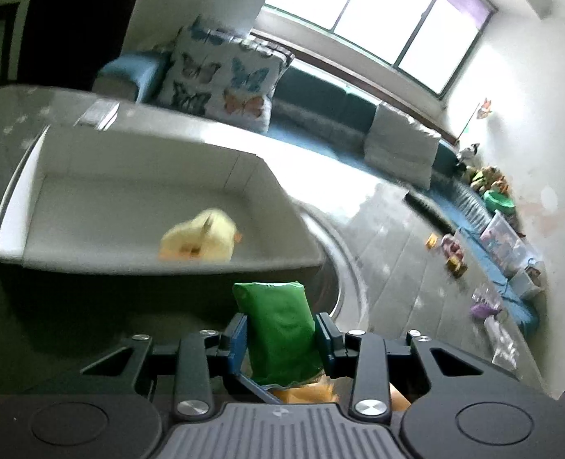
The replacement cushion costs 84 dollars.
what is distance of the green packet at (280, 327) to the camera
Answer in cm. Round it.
13 centimeters
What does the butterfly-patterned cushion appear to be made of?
The cushion appears to be made of fabric.
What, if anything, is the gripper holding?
A green packet.
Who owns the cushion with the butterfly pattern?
The photo cannot show this.
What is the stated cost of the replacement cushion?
84 dollars.
